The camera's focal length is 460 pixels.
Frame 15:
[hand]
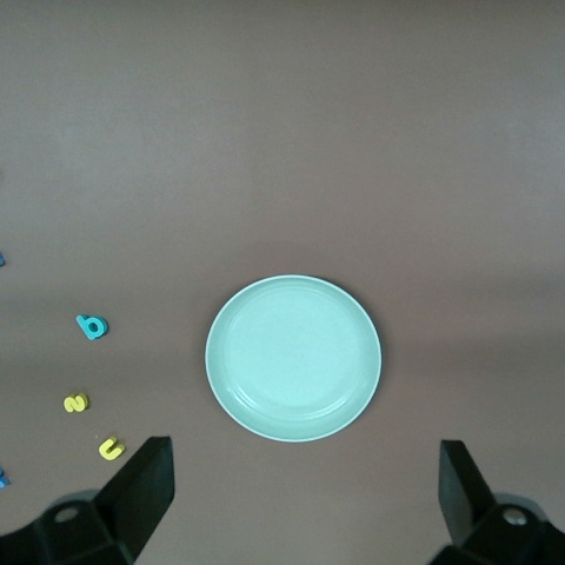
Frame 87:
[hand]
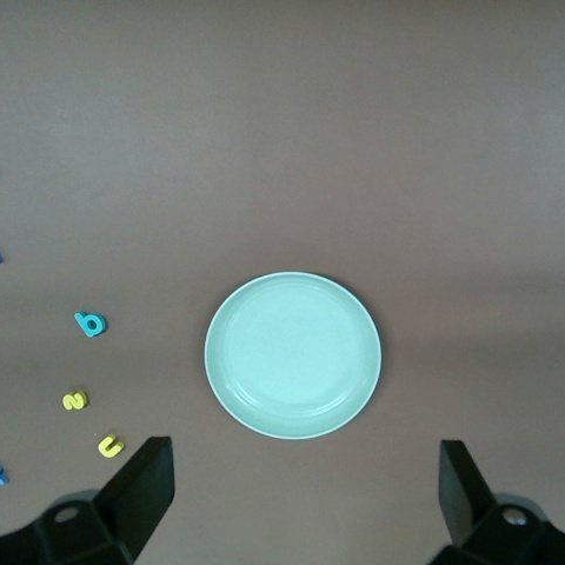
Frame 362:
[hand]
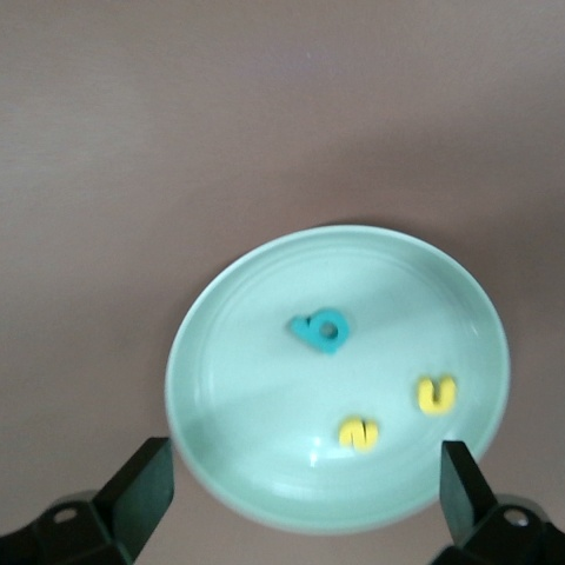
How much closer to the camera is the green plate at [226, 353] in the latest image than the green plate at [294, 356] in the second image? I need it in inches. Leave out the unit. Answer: 10.3
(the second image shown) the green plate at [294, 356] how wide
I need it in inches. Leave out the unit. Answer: 7.9
